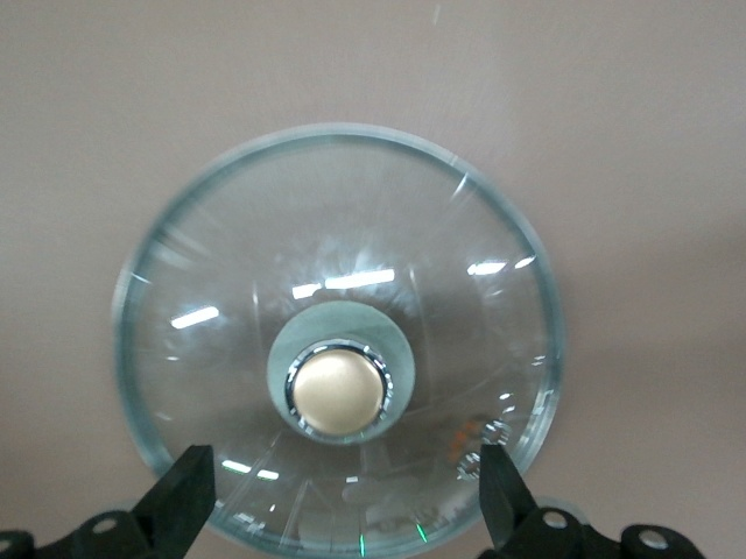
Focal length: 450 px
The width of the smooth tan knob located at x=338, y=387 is four centimetres.
